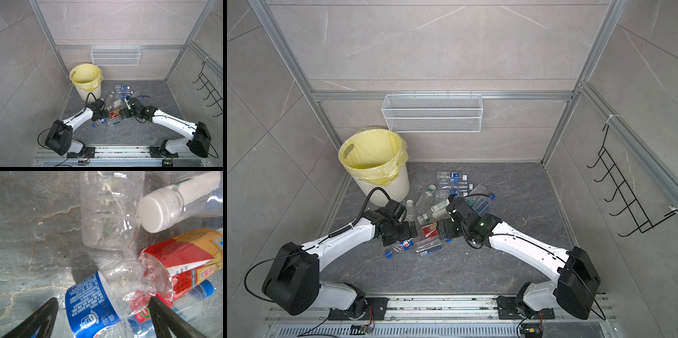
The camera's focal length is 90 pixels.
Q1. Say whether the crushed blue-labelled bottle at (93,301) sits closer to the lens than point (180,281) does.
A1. yes

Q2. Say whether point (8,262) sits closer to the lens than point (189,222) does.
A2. yes

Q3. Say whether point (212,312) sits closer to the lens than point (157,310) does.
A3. no

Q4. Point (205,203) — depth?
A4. It's 106 millimeters away.

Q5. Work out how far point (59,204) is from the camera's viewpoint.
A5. I'd estimate 99 millimeters.

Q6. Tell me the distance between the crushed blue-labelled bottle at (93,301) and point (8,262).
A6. Around 108 millimeters, point to point.

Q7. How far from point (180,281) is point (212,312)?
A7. Straight line: 286 millimeters.

